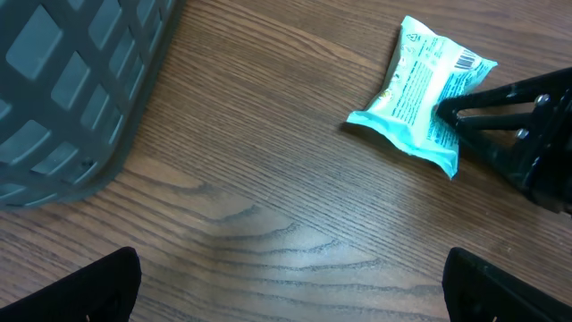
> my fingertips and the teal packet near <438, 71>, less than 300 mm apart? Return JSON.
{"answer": true}
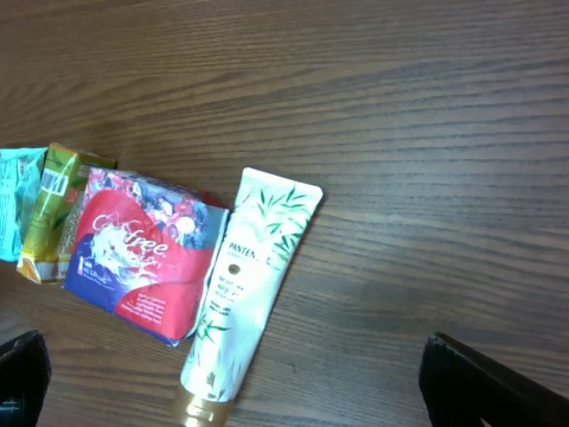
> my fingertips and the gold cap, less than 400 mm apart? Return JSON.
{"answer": true}
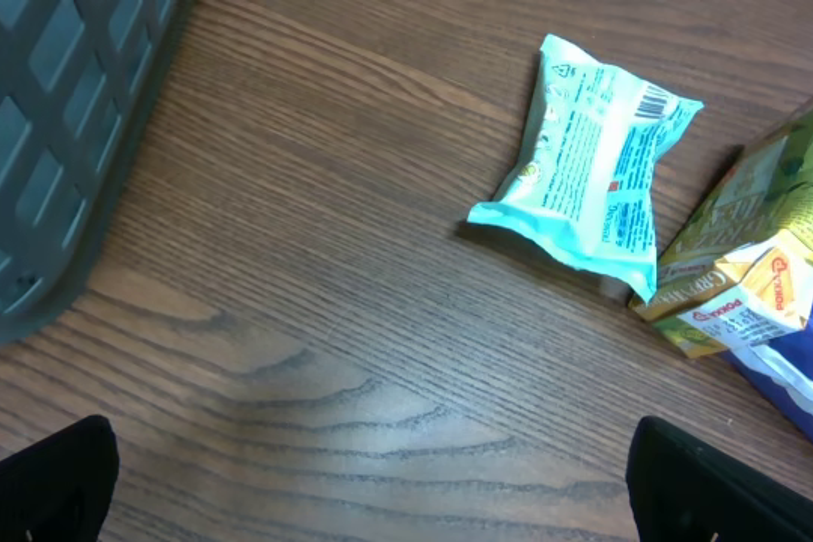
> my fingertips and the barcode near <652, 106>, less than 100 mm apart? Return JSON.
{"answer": false}
